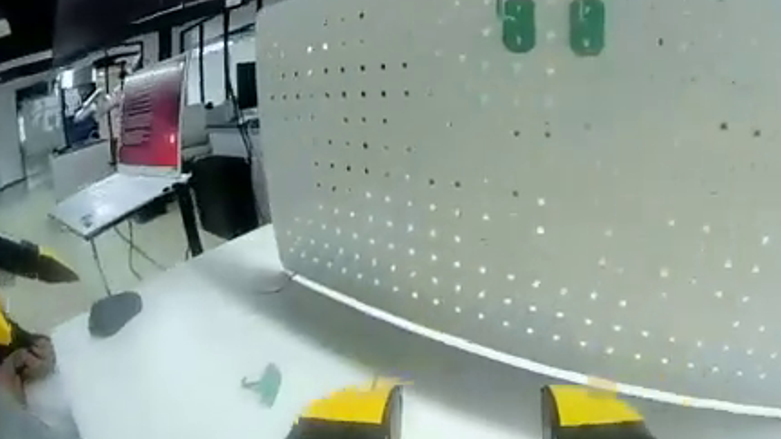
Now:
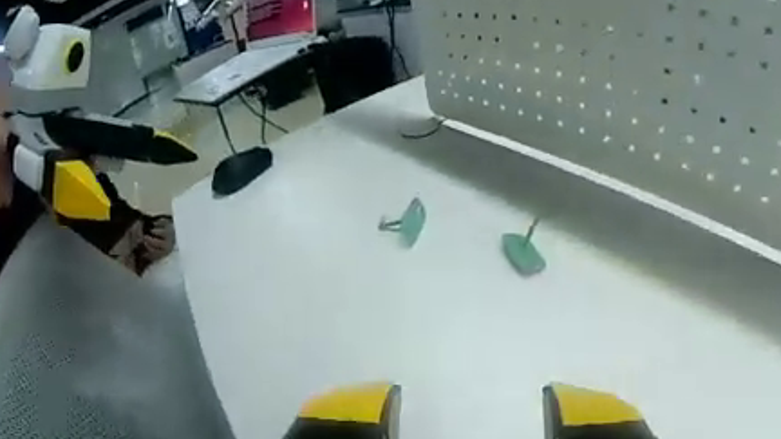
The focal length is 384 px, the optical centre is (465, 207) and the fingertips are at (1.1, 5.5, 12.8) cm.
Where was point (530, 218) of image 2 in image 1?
[371, 376]
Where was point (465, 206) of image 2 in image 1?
[314, 365]
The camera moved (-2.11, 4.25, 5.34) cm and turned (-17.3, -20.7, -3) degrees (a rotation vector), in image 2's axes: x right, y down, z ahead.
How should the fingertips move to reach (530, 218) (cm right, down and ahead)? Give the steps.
In image 1: (371, 376)
Lens distortion: too large to triangulate
Estimated depth ≈ 33.1 cm
Right of the camera = (x - centre x) * depth / focal length = (530 - 465) * 33.1 / 384 = 5.6 cm
Down from the camera = (y - centre y) * depth / focal length = (218 - 207) * 33.1 / 384 = 0.9 cm
Offset = (right, down, depth) - fingertips = (5.6, 0.9, 33.1) - (1.1, 5.5, 12.8) = (4.5, -4.6, 20.3) cm
Between the fingers? no
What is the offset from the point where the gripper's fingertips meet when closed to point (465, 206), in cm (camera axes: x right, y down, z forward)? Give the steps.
In image 1: (314, 365)
Lens distortion: too large to triangulate
Estimated depth ≈ 35.8 cm
Right of the camera = (x - centre x) * depth / focal length = (465 - 465) * 35.8 / 384 = 0.0 cm
Down from the camera = (y - centre y) * depth / focal length = (206 - 207) * 35.8 / 384 = -0.1 cm
Offset = (right, down, depth) - fingertips = (0.0, -0.1, 35.8) - (1.1, 5.5, 12.8) = (-1.1, -5.6, 23.0) cm
Between the fingers? no
